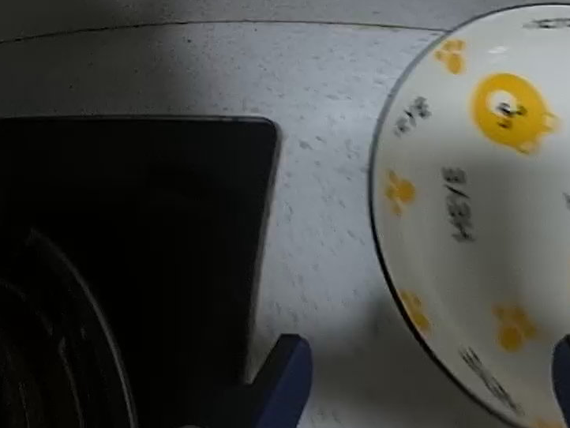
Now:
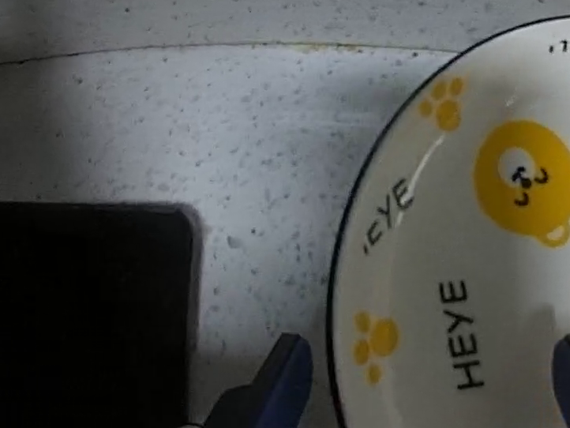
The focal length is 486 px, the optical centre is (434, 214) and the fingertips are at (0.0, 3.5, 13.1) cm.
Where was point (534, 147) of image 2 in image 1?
[514, 90]
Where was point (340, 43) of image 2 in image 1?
[383, 24]
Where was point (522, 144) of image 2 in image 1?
[505, 87]
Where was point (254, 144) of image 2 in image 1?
[321, 85]
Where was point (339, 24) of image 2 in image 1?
[382, 11]
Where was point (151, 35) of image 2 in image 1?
[247, 12]
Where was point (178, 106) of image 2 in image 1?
[266, 60]
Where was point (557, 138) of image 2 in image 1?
[531, 86]
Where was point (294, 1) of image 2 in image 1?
out of view
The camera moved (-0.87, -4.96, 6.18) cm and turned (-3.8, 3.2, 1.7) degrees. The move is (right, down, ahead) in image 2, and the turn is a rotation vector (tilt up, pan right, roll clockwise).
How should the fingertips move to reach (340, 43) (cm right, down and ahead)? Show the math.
Match in image 1: (383, 24)
Lens distortion: too large to triangulate
Depth by eye ≈ 15.9 cm
Right of the camera ≈ -3.2 cm
Down from the camera ≈ -6.0 cm
From the fingertips = (right, down, depth) - fingertips = (-3.2, -6.0, 15.9) - (0.0, 3.5, 13.1) = (-3.2, -9.5, 2.8) cm
Between the fingers? no
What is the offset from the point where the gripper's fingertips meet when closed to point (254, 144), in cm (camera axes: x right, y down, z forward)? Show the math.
Match in image 1: (321, 85)
Lens distortion: small
Corrected for the turn = (321, 85) rotated by (3.8, -3.2, -1.7) degrees = (285, 52)
Parallax in y = 52 - 144 = -92 px
Pixels from centre = 52 - 214 = -162 px
Depth = (focal length · move down - pixels from centre · move ahead) / parallax = (486 · (-4.96) - (-162) · 6.18) / (-92) = (-2410.56 - (-1001.16)) / (-92) = -1409.4 / (-92) = 15.3 cm
Right of the camera ≈ -6.0 cm
Down from the camera ≈ -2.3 cm
From the fingertips = (right, down, depth) - fingertips = (-6.0, -2.3, 15.3) - (0.0, 3.5, 13.1) = (-6.0, -5.8, 2.2) cm
Between the fingers? no
